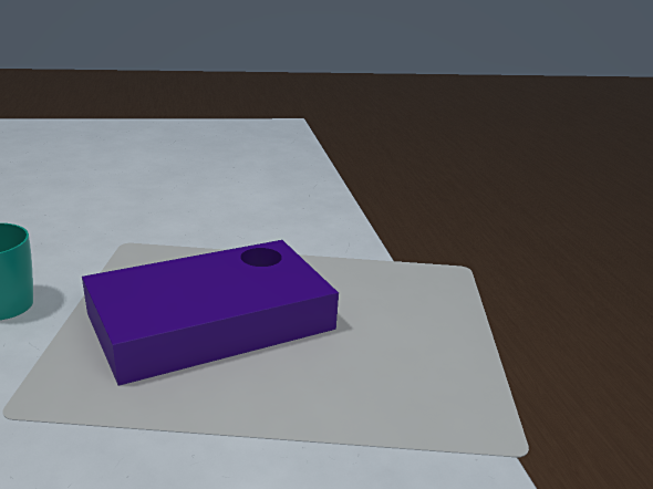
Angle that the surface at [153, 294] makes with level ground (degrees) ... 0
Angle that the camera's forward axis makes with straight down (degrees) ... 64
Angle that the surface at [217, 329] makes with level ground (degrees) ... 90
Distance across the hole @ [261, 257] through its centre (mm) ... 41
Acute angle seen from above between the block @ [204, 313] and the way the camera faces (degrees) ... 59
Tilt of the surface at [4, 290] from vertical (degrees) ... 7
